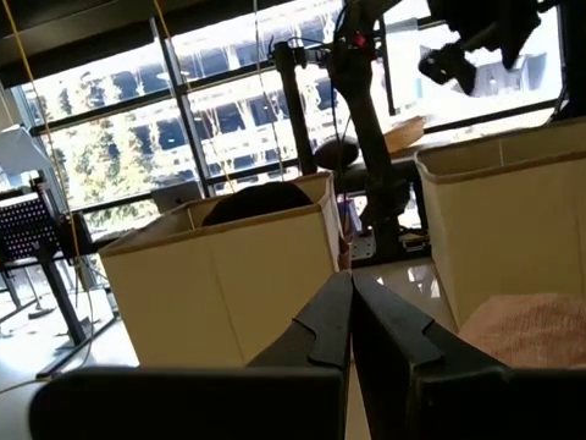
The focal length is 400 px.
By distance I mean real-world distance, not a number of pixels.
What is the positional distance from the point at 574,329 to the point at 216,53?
3.244m

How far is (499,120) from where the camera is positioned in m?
2.804

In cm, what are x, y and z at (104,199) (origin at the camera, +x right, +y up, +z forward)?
(-165.5, 17.6, 352.3)

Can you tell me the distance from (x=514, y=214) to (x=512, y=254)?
50 millimetres

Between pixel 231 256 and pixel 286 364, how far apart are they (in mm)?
428

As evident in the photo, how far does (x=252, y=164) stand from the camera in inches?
127.62

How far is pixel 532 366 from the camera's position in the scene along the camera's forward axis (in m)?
0.280

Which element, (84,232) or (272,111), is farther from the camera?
(272,111)

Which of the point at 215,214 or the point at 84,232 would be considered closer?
the point at 215,214

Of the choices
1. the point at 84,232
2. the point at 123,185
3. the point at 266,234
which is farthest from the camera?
the point at 123,185

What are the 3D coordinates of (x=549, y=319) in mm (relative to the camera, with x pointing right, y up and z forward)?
(196, -76, 291)

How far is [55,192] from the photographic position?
224.6 centimetres

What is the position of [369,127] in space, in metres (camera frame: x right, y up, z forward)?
(0.145, 0.175, 0.749)

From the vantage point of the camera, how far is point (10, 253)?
214.6 centimetres

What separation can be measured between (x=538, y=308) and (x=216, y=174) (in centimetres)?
316.6

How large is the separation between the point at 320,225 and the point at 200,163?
2.990m

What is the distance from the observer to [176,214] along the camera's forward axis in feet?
2.327

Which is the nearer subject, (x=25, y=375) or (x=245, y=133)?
(x=25, y=375)

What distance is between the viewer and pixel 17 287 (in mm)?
3358

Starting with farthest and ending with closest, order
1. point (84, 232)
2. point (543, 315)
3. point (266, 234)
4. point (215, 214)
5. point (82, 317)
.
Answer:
point (82, 317)
point (84, 232)
point (215, 214)
point (266, 234)
point (543, 315)

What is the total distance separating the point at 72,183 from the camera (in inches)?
140.00

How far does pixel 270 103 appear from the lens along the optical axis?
3.126 meters

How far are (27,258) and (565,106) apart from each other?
2.437m
